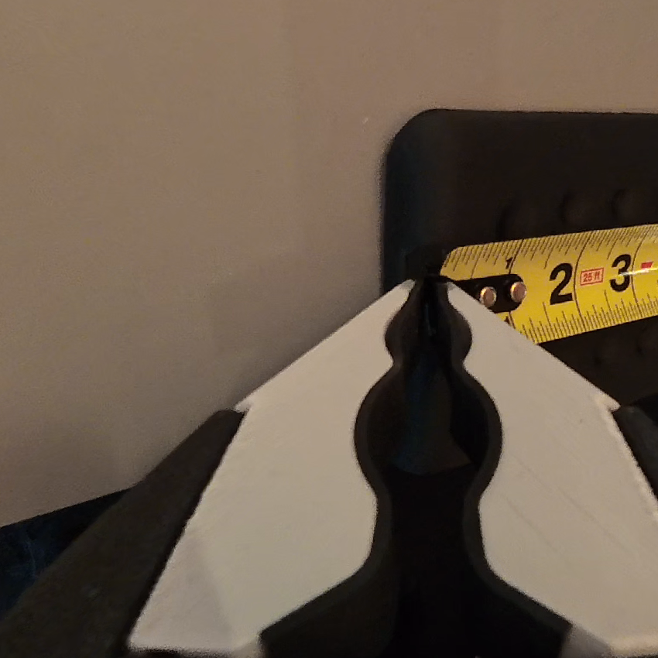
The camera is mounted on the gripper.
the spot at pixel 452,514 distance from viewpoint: 219 millimetres
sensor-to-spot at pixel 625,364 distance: 194 millimetres
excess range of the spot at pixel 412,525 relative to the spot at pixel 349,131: 65 millimetres
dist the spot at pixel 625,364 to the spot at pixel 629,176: 62 millimetres
